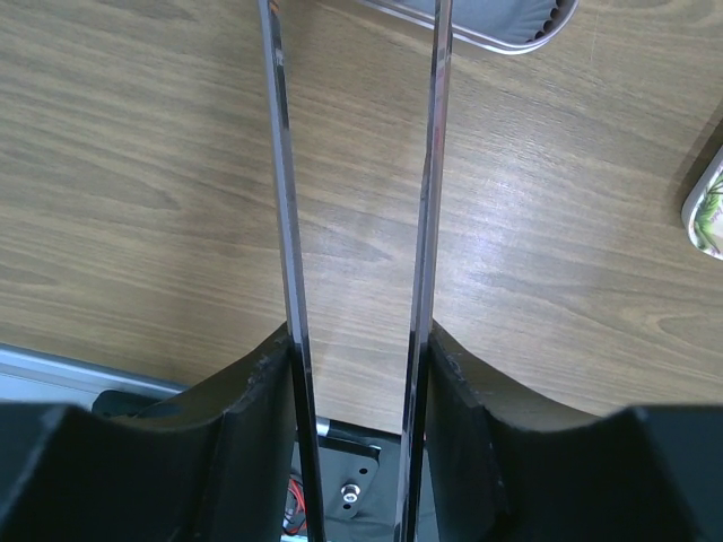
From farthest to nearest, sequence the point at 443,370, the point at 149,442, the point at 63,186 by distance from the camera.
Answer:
the point at 63,186 > the point at 443,370 > the point at 149,442

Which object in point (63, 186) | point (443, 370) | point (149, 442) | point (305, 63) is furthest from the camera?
point (63, 186)

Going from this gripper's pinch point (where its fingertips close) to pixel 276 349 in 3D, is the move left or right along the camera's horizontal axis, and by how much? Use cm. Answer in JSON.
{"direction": "left", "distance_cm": 2.1}

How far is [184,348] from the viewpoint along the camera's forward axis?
0.284m

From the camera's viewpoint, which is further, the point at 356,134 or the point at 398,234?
the point at 398,234

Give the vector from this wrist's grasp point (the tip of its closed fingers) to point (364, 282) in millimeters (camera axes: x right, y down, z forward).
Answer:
(1, -13, 119)

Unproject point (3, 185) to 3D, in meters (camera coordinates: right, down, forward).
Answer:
(-0.194, -0.048, 0.235)

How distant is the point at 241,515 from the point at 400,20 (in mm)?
214

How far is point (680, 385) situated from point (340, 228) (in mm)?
268

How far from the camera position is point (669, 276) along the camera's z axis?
0.898 ft

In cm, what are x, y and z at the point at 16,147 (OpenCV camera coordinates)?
(-18.1, -6.6, 22.7)

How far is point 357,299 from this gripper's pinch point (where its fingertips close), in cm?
12.4

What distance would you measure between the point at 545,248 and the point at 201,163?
0.661 ft

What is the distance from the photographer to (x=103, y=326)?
0.902ft

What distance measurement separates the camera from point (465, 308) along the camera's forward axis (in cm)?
27.9

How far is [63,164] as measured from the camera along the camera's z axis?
0.232 meters

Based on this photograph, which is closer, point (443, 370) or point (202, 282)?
point (443, 370)

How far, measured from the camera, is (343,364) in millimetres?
294

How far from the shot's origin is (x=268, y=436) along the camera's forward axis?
0.096m

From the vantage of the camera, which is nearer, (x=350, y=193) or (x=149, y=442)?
(x=149, y=442)

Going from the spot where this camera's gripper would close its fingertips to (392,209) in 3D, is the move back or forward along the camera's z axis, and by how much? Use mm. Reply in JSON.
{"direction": "forward", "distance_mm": 99}

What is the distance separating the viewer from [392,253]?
0.855 ft

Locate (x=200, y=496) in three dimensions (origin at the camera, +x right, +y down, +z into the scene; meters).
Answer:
(-0.023, 0.031, 0.061)

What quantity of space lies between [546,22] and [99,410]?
340 millimetres

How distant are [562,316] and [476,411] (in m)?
0.237

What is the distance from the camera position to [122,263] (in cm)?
25.7

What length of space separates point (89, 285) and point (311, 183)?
0.486 ft
